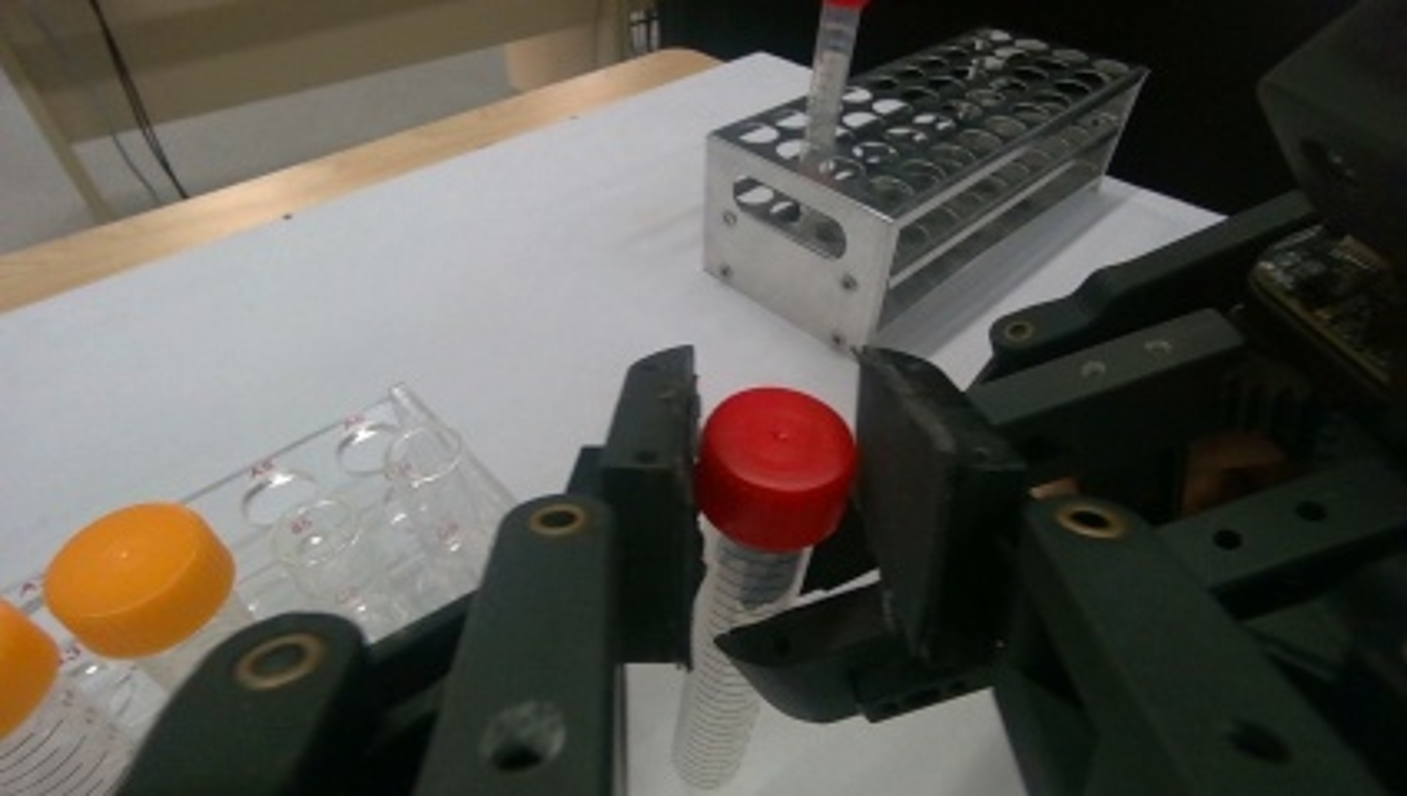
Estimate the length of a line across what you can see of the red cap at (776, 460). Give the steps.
Physical size: about 2.2 cm
Opposite edges: (776, 389), (776, 548)
Size in pixels = 548 - 389 = 159 px
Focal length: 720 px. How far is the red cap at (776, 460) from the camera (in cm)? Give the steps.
Depth = focal length * physical size / size in pixels = 720 * 2.2 / 159 = 10.0 cm
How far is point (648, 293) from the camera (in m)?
0.355
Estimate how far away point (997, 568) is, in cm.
7.4
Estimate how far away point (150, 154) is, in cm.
127.4
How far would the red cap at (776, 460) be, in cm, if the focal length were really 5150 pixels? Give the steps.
Depth = focal length * physical size / size in pixels = 5150 * 2.2 / 159 = 71.3 cm
